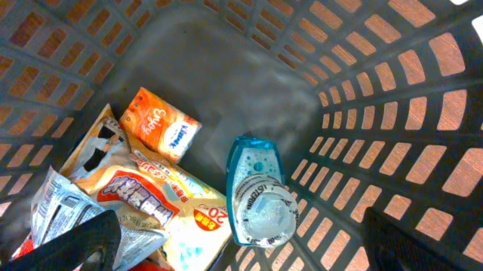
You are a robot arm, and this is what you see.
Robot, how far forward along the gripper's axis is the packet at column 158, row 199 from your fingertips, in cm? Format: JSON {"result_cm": 12.2}
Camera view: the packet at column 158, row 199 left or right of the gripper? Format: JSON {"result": "left"}
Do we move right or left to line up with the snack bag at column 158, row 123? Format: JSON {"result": "left"}
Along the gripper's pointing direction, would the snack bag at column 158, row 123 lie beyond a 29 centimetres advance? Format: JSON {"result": false}
